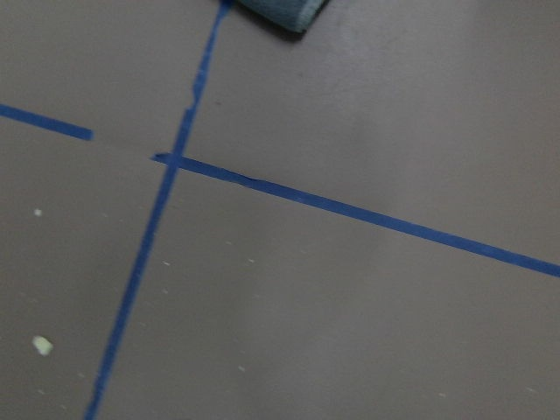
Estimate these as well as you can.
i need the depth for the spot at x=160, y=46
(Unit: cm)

34.7 centimeters

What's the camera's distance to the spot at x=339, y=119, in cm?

34.9 centimeters

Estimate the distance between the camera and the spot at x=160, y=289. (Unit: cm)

34.0 centimeters

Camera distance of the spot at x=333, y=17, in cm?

35.3 centimeters

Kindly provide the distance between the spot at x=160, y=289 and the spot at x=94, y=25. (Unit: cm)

23.2 centimeters

